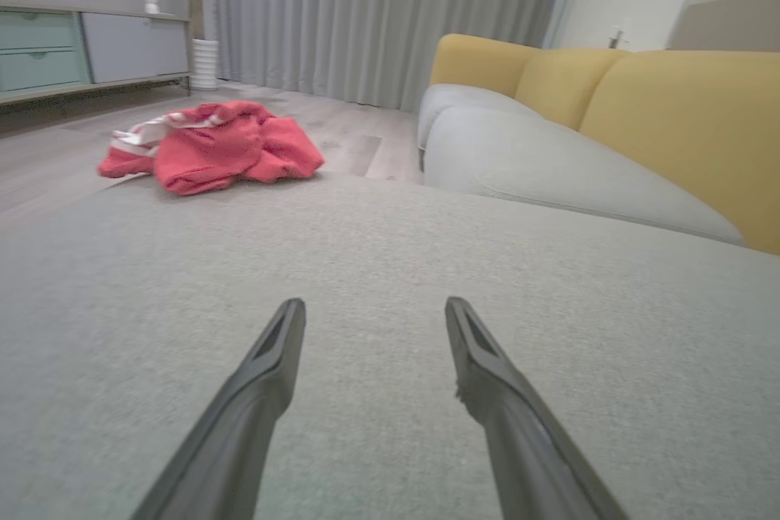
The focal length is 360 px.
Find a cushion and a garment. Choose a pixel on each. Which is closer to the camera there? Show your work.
Cushion: at (502, 155), depth ≈ 76.8 cm
Garment: at (214, 144), depth ≈ 34.3 cm
Depths: 34.3 < 76.8
Answer: garment
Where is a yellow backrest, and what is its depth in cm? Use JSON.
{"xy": [723, 118], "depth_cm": 80.3}
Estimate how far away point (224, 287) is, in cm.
22.9
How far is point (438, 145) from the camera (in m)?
1.18
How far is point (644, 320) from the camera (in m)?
0.25
